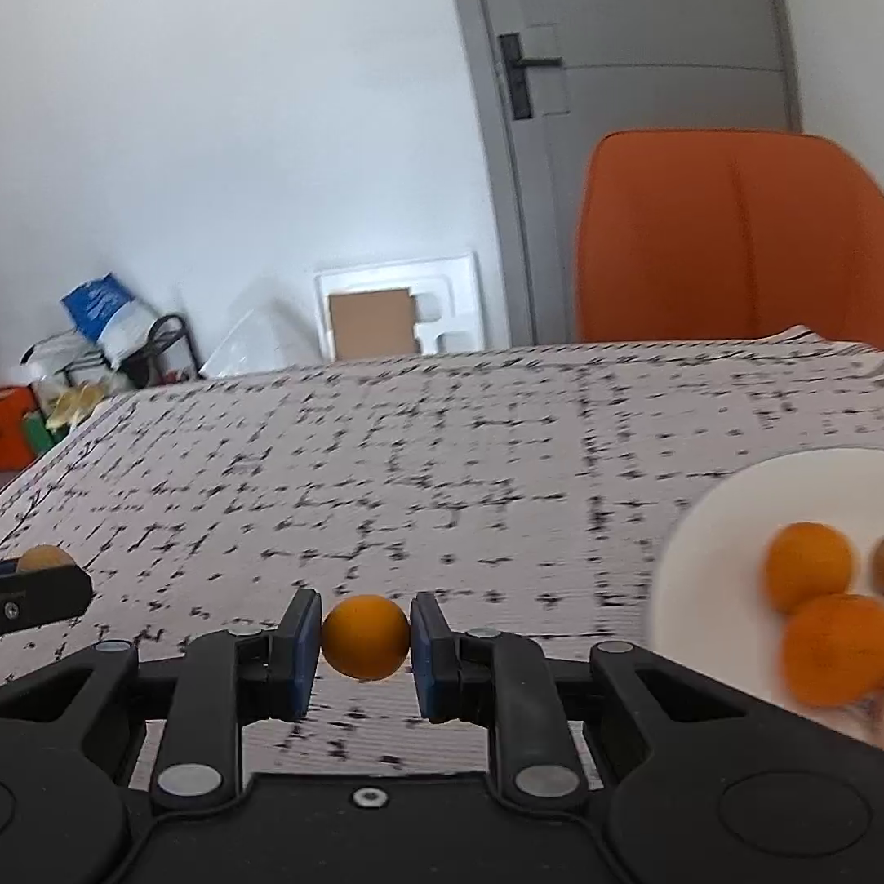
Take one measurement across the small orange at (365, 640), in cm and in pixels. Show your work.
Actual span ≈ 1.7 cm
Endpoints: (365, 596), (365, 680)
Apparent span = 680 - 596 = 84 px
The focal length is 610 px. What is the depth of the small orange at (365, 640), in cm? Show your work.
Distance = focal length · actual span / apparent span = 610 · 1.7 / 84 = 12.3 cm
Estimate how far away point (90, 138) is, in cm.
161.3
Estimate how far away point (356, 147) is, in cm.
149.4
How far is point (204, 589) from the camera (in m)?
0.28
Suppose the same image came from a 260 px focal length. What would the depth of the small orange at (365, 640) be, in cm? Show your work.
Distance = focal length · actual span / apparent span = 260 · 1.7 / 84 = 5.3 cm
